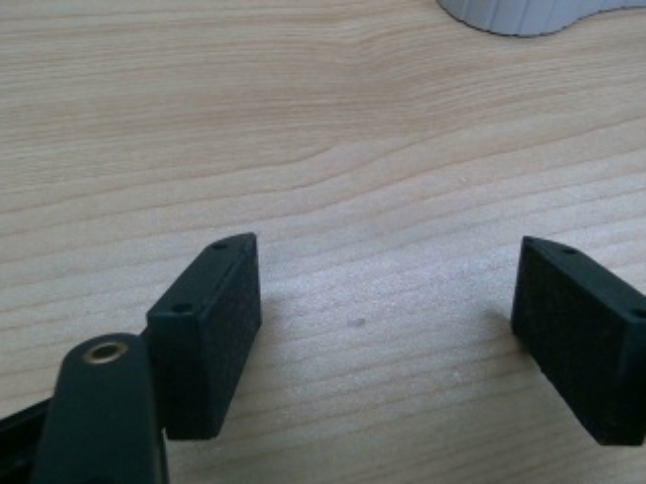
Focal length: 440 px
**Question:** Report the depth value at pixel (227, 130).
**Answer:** ~13.9 cm

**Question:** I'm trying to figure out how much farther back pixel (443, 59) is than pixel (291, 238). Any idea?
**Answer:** ~3.4 cm

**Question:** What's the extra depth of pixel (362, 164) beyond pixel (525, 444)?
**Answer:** ~3.9 cm

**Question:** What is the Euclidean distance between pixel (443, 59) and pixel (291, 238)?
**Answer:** ~8.8 cm

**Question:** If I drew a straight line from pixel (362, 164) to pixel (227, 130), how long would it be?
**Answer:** ~4.4 cm

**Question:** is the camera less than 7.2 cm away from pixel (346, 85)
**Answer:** No

